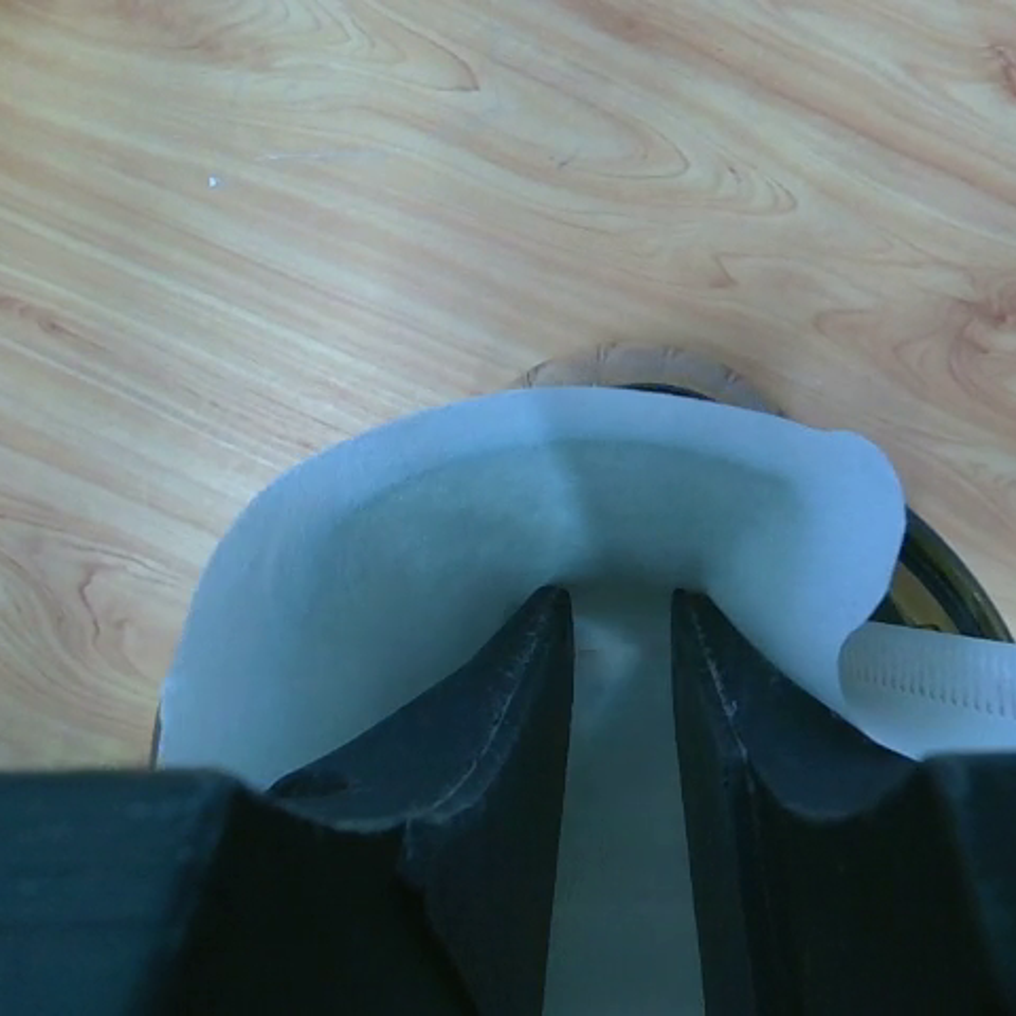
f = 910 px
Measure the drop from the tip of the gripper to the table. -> 12.4 centimetres
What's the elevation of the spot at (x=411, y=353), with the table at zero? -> 0.0 centimetres
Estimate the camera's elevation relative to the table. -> 26.7 centimetres
